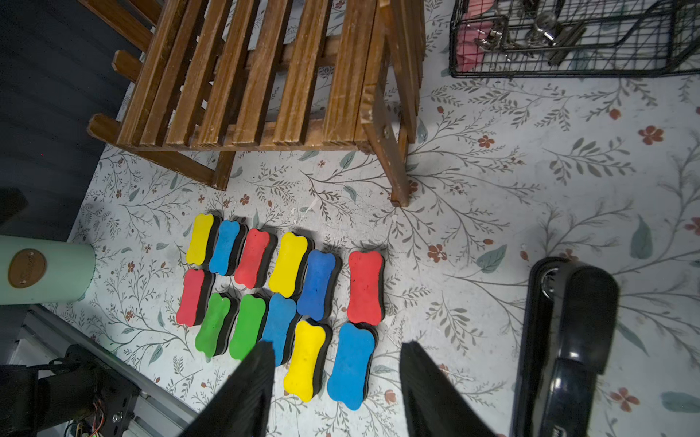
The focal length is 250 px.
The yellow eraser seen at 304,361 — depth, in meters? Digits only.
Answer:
0.269
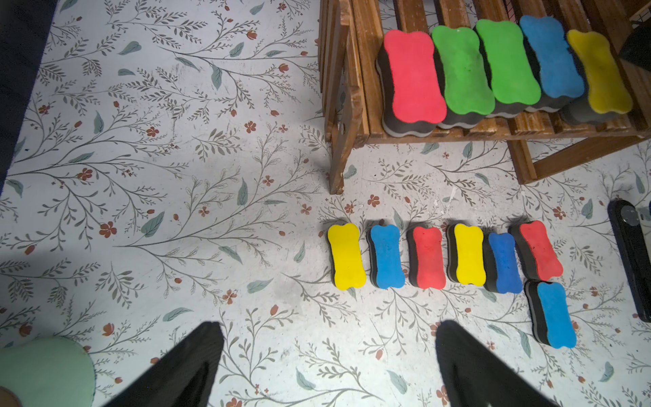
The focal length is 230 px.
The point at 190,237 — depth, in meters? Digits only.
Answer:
0.279
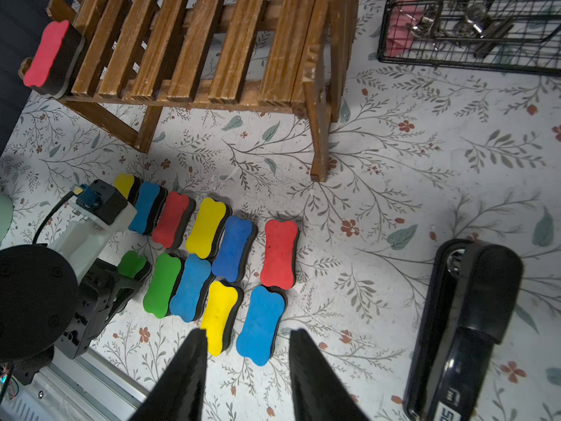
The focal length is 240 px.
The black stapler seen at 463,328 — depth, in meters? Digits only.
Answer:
0.197
